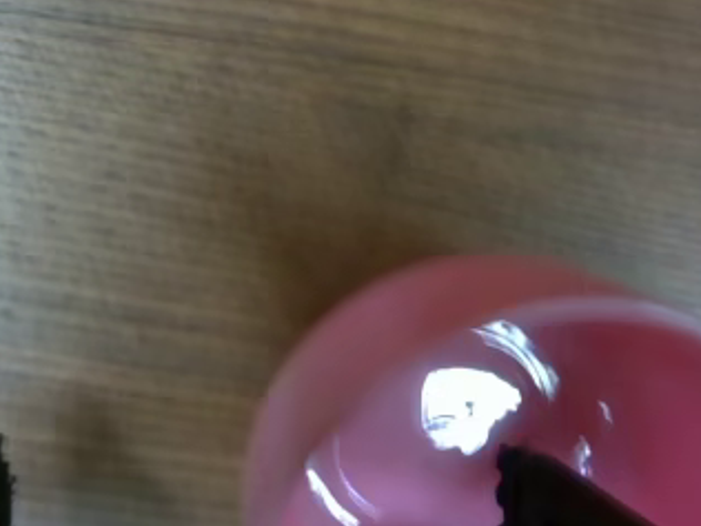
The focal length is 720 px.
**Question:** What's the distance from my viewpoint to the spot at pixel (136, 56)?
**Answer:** 11.3 centimeters.

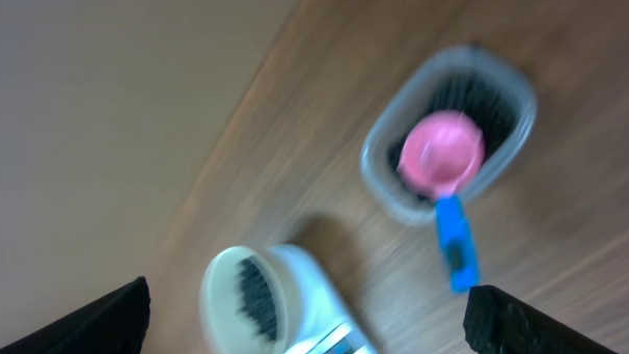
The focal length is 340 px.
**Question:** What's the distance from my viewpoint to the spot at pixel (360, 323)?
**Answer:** 45.4 centimeters.

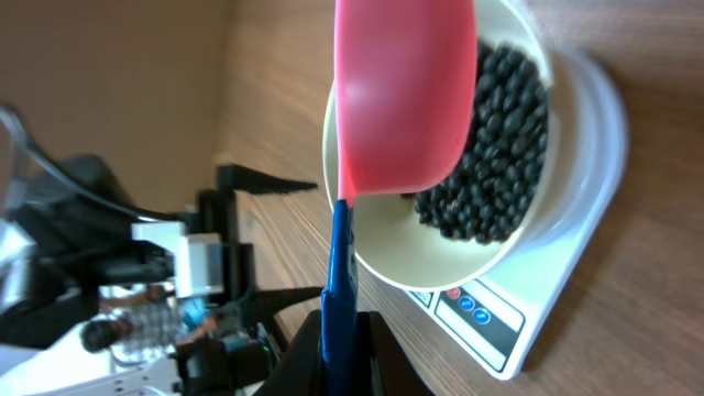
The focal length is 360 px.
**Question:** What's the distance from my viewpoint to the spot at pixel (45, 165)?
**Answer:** 26.6 centimeters.

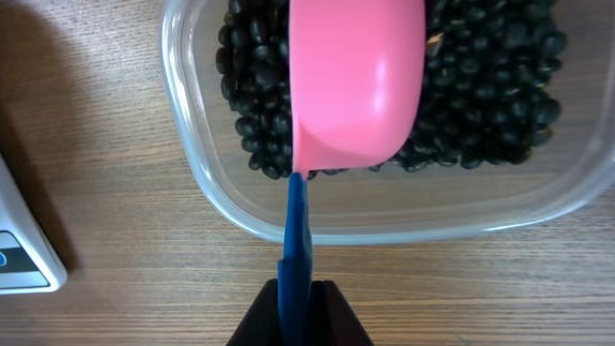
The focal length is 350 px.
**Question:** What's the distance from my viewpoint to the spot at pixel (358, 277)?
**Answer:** 24.2 centimeters.

